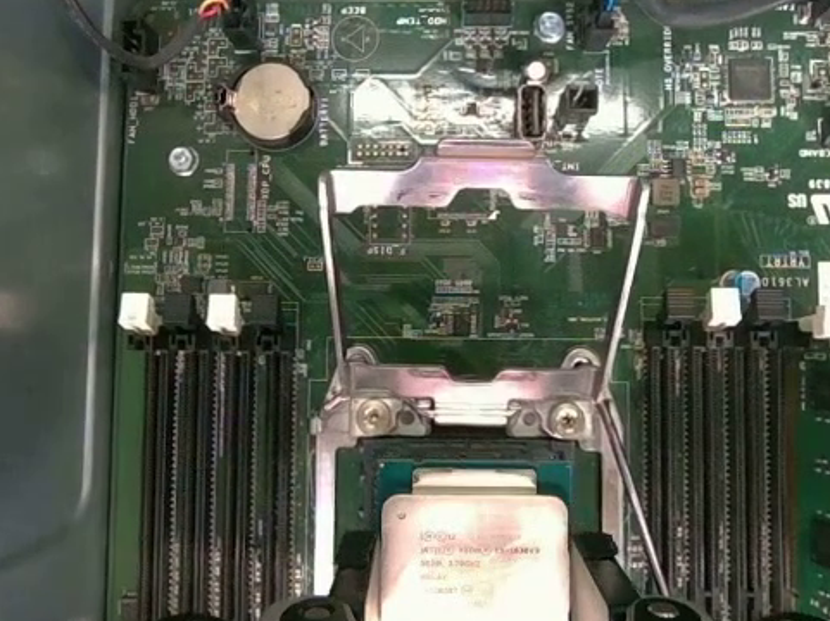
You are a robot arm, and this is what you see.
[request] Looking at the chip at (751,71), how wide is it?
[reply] 0.4 inches
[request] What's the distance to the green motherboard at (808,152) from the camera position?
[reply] 6.8 inches
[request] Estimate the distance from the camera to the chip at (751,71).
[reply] 6.9 inches
